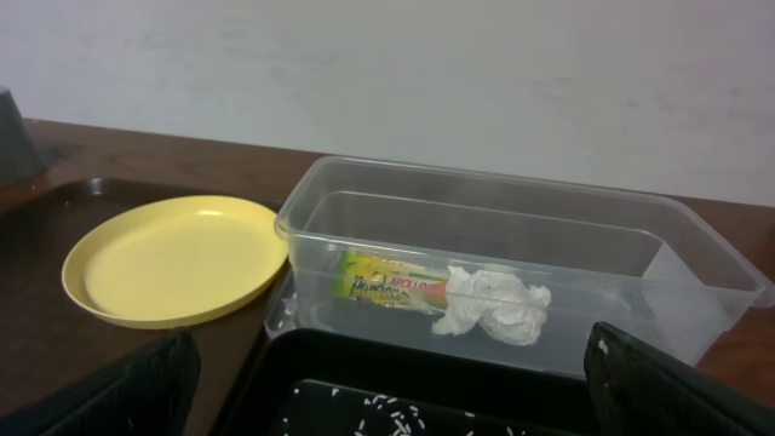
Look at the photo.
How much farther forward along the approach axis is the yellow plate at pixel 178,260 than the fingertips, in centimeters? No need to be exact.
24 cm in the pointing direction.
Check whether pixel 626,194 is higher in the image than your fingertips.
Yes.
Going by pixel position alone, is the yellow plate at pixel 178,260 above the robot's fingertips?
Yes.
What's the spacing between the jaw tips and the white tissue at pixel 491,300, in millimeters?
Roughly 182 mm.
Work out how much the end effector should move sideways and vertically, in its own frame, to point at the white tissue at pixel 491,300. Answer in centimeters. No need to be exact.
Move the gripper 7 cm right and 9 cm down.
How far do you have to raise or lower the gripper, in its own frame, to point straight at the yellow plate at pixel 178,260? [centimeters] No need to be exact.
You'd move 12 cm down.
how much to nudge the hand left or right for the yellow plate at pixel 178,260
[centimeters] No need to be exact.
Approximately 19 cm left.
